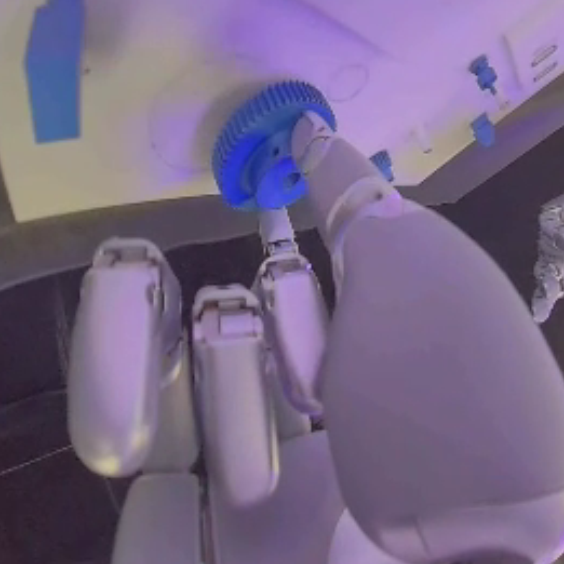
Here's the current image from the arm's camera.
am i right that the spot at pixel (461, 14) is further from camera than the spot at pixel (554, 65)
Return a boolean.
False

am i right that the spot at pixel (109, 193) is further from camera than the spot at pixel (461, 173)
Return a boolean.
False

am i right that the spot at pixel (204, 20) is further from camera than the spot at pixel (279, 104)
Return a boolean.
False

